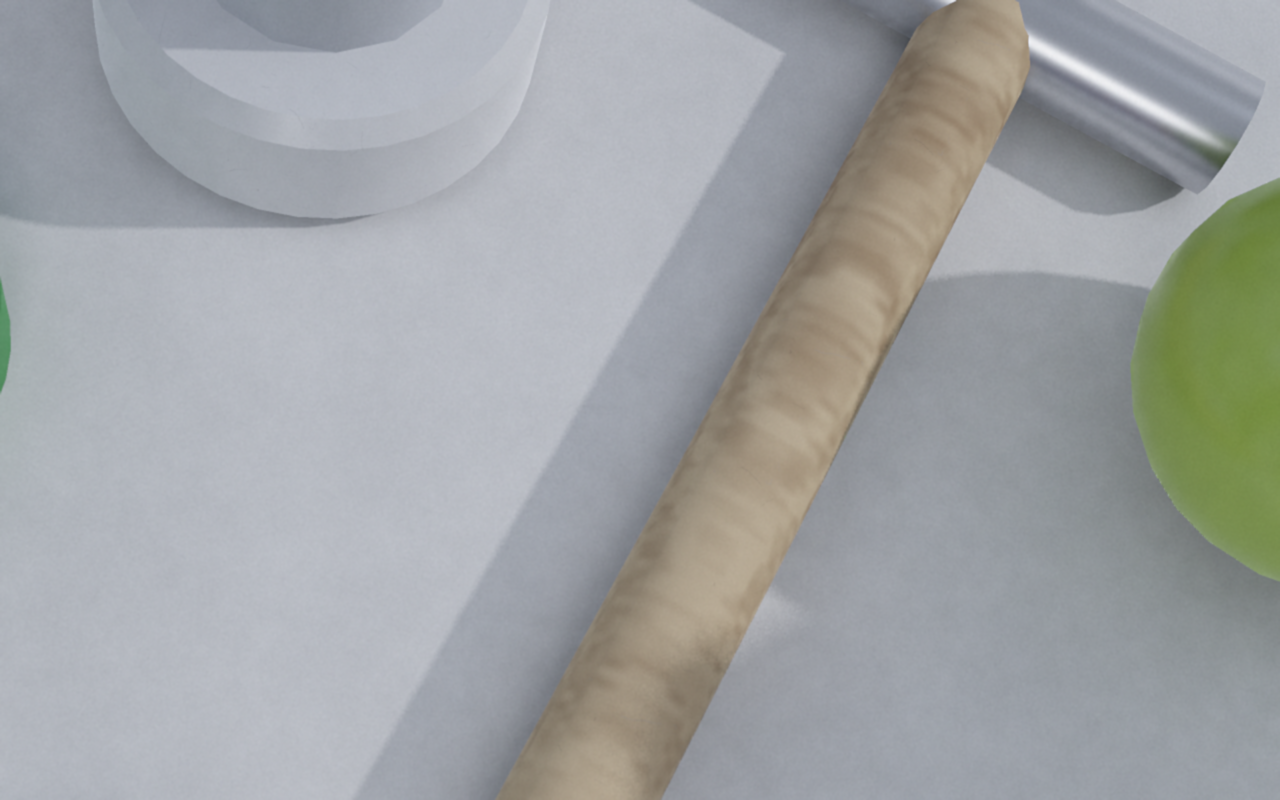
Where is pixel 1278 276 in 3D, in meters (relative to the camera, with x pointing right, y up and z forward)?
(0.110, 0.021, 0.363)

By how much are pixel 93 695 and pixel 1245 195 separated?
0.23 meters

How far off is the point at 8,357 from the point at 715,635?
138 mm

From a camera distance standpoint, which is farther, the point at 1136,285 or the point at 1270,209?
the point at 1136,285

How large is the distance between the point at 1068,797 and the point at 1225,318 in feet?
0.31

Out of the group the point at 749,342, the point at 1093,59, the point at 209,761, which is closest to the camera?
the point at 209,761

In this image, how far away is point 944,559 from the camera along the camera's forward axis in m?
0.40

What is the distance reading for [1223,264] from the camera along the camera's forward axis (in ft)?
1.22

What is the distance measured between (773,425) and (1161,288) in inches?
3.03

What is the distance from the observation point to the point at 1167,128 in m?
0.42

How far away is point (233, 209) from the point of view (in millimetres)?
403

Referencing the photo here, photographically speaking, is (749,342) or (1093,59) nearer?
(749,342)

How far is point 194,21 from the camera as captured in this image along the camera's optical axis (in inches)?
14.82

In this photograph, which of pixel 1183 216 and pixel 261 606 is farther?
pixel 1183 216

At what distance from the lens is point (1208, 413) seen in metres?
0.37

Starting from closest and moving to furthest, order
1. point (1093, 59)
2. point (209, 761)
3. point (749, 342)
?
point (209, 761) → point (749, 342) → point (1093, 59)

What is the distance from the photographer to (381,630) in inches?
14.85

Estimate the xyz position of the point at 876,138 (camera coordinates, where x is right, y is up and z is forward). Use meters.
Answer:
(0.046, 0.051, 0.410)

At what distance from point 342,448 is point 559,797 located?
8.2cm

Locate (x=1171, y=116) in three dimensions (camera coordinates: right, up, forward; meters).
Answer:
(0.107, 0.057, 0.423)

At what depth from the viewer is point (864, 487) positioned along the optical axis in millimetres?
405

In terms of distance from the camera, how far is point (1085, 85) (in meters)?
0.42

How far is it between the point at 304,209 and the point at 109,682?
95mm
